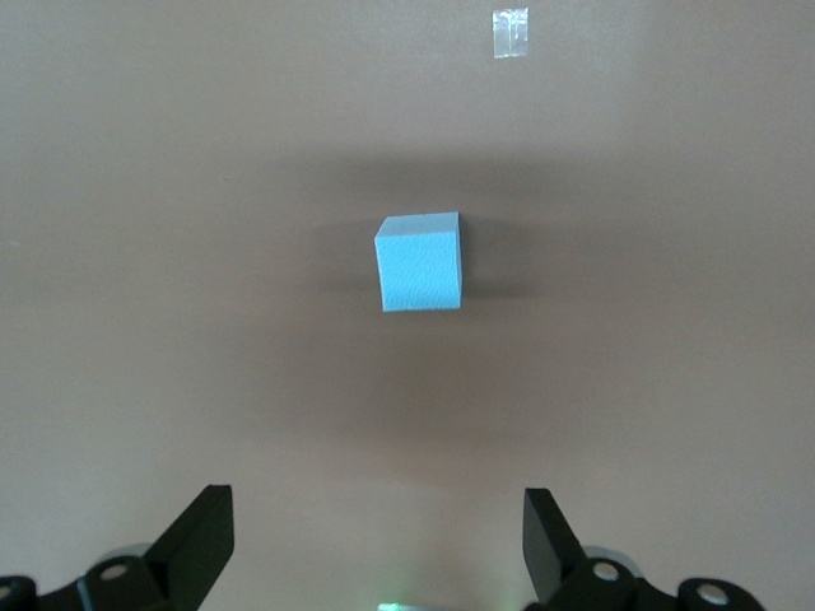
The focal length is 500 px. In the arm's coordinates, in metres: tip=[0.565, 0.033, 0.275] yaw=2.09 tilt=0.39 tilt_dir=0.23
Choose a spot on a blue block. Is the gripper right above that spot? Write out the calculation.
Blue block: at (420, 262)
Where the gripper would land: (430, 264)
Error right in the picture ~ -0.006 m
Error up in the picture ~ 0.001 m
Picture right, in the arm's axes = (cos(yaw), sin(yaw)) = (cos(2.09), sin(2.09)) = (-0.496, 0.868)
Picture up, in the arm's axes = (-sin(yaw), cos(yaw)) = (-0.868, -0.496)
Move = error right * picture right + error up * picture up = -0.006 * (-0.496, 0.868) + 0.001 * (-0.868, -0.496) = (0.002, -0.006) m
New position = tip + move = (0.565, 0.033) + (0.002, -0.006) = (0.567, 0.027) m
Distance to move = sqrt(0.002**2 + (-0.006)**2) = 0.006 m
Lined up (within 0.02 m)? 0.006 < 0.02, so yes
